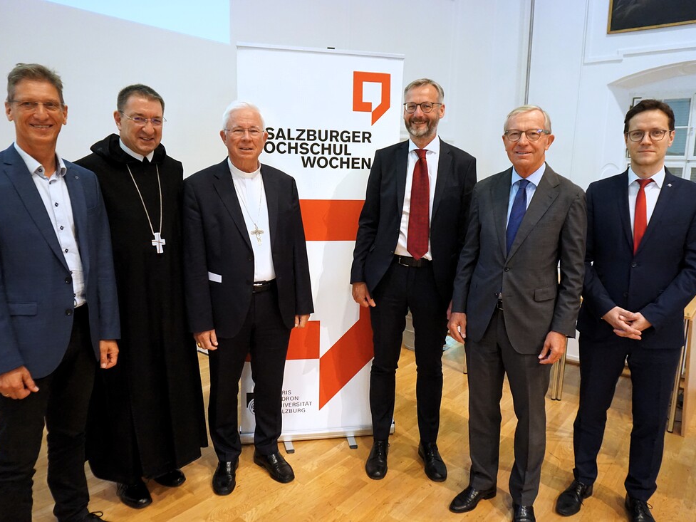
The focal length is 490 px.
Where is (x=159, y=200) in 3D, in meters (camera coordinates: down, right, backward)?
(-0.25, -0.79, -2.07)

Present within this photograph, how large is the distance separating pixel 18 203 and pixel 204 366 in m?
2.48

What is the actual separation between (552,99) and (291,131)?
3070mm

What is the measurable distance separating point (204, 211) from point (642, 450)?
2.15 meters

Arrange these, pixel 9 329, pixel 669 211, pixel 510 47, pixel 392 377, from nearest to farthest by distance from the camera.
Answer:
pixel 9 329, pixel 669 211, pixel 392 377, pixel 510 47

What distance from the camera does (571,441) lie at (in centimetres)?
289

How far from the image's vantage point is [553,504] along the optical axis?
228 cm

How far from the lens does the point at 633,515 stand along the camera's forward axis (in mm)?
2133

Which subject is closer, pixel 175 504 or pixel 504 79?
pixel 175 504

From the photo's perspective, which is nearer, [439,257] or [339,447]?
[439,257]

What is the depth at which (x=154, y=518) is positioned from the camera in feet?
7.01

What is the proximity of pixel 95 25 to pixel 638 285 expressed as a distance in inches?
132

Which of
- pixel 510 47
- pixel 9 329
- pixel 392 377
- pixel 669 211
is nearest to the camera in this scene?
pixel 9 329

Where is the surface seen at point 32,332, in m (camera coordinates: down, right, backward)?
(0.24, -1.04, -1.62)

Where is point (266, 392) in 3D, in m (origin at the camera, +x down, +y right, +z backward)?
(0.65, -0.40, -2.41)

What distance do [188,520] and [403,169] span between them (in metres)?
1.82

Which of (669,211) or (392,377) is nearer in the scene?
(669,211)

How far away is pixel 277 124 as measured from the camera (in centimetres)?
251

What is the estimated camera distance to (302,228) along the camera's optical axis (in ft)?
7.79

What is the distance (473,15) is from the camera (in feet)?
16.2

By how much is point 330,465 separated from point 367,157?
164 cm

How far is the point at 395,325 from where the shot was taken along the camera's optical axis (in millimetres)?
2391

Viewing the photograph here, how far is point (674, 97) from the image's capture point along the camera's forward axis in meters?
4.13
